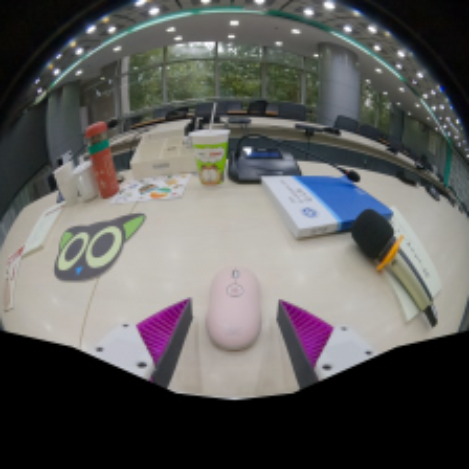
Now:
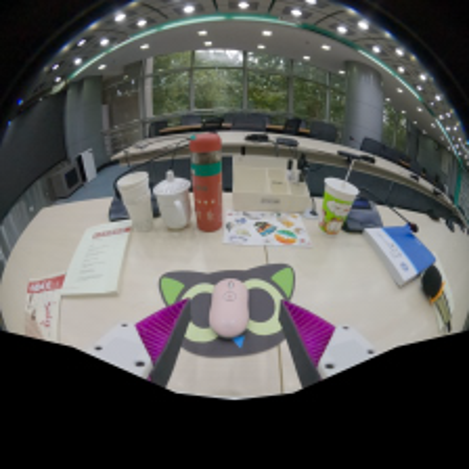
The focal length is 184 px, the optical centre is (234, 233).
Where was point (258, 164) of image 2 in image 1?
[161, 136]
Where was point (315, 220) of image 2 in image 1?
hidden
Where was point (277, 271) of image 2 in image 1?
[131, 219]
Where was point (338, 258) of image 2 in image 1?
[204, 206]
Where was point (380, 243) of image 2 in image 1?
[274, 189]
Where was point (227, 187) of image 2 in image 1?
hidden
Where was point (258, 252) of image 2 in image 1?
[128, 206]
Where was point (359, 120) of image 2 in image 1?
[332, 100]
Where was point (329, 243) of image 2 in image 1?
[205, 194]
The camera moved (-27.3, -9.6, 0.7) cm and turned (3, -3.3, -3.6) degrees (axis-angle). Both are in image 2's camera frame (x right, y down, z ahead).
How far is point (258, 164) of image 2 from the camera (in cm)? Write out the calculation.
Same point in image 1: (161, 136)
Lens distortion: too large to triangulate
Depth ≈ 54.6 cm
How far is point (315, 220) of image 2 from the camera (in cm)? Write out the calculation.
Same point in image 1: hidden, so can't triangulate
Depth ≈ 48.7 cm
